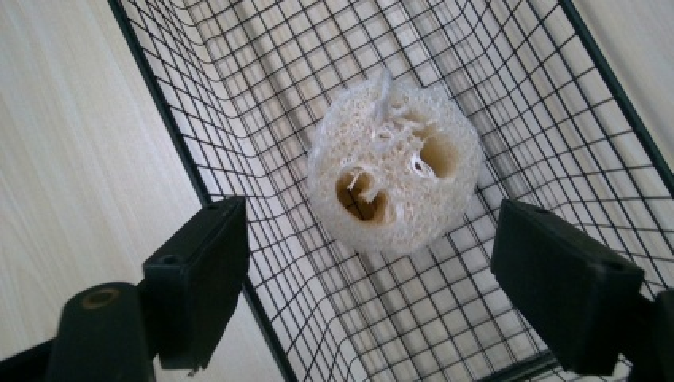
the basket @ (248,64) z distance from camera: 21 cm
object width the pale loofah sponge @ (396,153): 6 cm
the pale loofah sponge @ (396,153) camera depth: 12 cm
